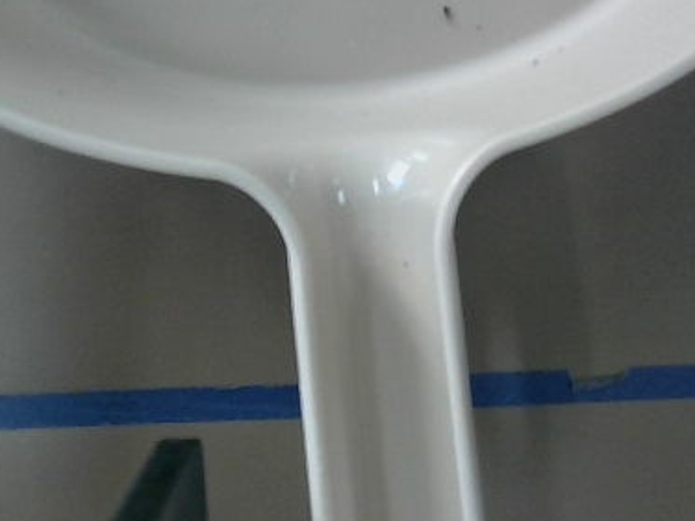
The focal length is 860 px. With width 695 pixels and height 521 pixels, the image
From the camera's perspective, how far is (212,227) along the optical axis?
22.0cm

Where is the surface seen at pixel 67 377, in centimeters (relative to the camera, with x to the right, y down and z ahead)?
(-7.2, 3.0, 22.7)

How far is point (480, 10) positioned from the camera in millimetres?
208

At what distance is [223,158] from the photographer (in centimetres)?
18.2

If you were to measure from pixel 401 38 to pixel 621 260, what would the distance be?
0.267 ft

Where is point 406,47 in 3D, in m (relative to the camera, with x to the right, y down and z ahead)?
(0.015, -0.052, 0.209)

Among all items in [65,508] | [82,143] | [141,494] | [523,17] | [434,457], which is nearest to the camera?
[141,494]

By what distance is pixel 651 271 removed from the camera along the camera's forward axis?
22.3 cm

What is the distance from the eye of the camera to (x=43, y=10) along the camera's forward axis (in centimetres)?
20.7

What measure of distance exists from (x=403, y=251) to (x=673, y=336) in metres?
0.099

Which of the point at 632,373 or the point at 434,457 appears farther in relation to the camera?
the point at 632,373

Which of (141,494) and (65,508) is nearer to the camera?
(141,494)

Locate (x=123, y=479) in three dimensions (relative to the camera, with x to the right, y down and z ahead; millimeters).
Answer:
(-59, 57, 229)

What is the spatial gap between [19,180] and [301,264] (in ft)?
0.305

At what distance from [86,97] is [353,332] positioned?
8.4 centimetres

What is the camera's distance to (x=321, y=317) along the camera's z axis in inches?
6.44

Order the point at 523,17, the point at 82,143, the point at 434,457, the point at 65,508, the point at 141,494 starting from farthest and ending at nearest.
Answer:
the point at 65,508, the point at 523,17, the point at 82,143, the point at 434,457, the point at 141,494

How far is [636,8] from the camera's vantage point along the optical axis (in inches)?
8.06

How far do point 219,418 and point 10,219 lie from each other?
0.240ft

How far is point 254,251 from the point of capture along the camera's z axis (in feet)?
0.724

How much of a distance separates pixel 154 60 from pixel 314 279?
0.079m

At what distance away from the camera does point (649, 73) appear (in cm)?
19.1
